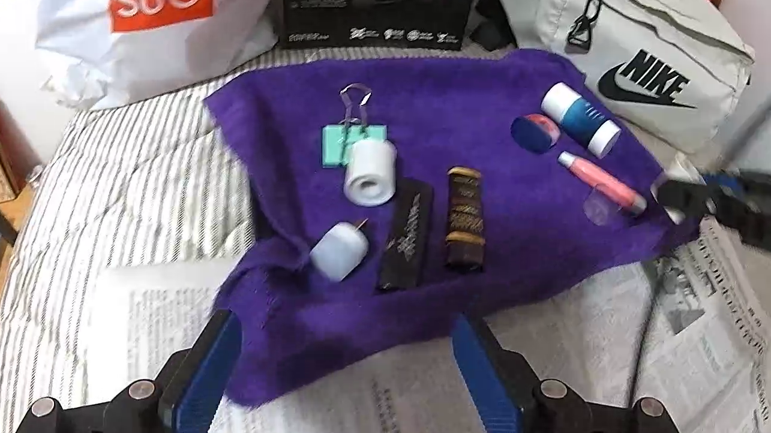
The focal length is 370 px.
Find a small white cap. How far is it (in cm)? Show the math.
Location: (339, 250)
Opposite edges: (319, 272), (360, 231)
Size in the image = sqrt((360 - 319)^2 + (272 - 231)^2) = 58 px
True size ≈ 3.0 cm
Distance from the camera = focal length * true size / size in the image = 370 * 3.0 / 58 = 19.1 cm
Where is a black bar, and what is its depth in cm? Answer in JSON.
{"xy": [407, 241], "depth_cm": 19.9}
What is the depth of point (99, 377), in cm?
15.1
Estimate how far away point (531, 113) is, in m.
0.31
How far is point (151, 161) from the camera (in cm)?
25.4
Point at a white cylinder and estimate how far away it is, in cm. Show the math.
Location: (371, 173)
Opposite edges: (368, 207), (374, 138)
Size in the image = sqrt((374 - 368)^2 + (207 - 138)^2) = 69 px
True size ≈ 4.3 cm
Distance from the camera = focal length * true size / size in the image = 370 * 4.3 / 69 = 23.1 cm
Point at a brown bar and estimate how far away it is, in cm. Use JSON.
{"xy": [464, 223], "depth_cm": 21.1}
